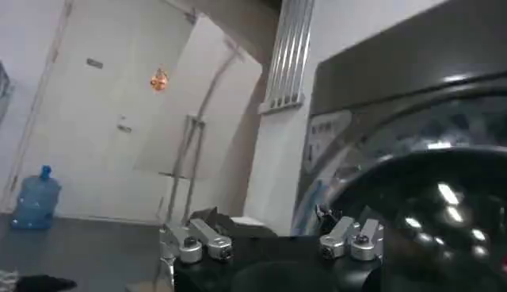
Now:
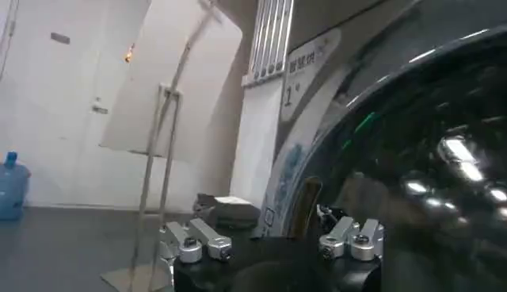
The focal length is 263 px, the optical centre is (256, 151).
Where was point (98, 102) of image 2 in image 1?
[123, 121]
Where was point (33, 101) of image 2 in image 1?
[67, 120]
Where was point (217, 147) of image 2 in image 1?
[231, 167]
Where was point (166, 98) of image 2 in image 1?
[193, 126]
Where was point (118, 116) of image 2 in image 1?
[151, 142]
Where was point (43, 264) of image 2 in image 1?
[75, 274]
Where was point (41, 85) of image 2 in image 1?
[75, 105]
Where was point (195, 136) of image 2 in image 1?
[215, 160]
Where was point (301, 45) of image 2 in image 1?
[320, 114]
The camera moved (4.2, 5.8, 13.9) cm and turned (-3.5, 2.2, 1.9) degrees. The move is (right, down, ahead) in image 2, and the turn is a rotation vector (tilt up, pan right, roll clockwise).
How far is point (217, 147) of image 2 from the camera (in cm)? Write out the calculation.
Same point in image 1: (231, 167)
Lens distortion: small
Corrected for the turn = (231, 167) rotated by (3.5, -2.2, -1.9) degrees = (221, 152)
Shift in y = 152 - 147 = 5 px, too small to triangulate
Depth ≈ 340.0 cm
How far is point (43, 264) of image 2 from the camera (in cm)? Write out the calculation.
Same point in image 1: (75, 274)
Lens distortion: small
Corrected for the turn = (75, 274) rotated by (3.5, -2.2, -1.9) degrees = (69, 264)
Shift in x = 69 - 43 = 26 px
Pixels from centre = 69 - 256 = -187 px
Depth = (focal length × move right - pixels from centre × move ahead) / shift = (263 × 4.2 - (-187) × 13.9) / 26 = (1104.6 - (-2599.3)) / 26 = 3703.9 / 26 = 142.5 cm
